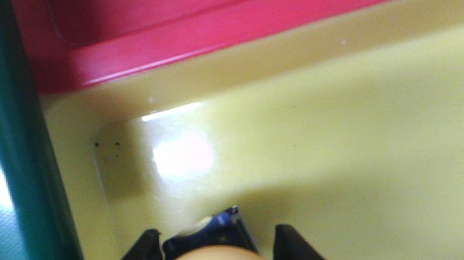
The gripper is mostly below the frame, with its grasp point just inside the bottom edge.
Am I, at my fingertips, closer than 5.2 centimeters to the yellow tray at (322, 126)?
nope

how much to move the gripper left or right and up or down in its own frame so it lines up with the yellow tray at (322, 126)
right by 4.4 centimeters, then up by 2.4 centimeters

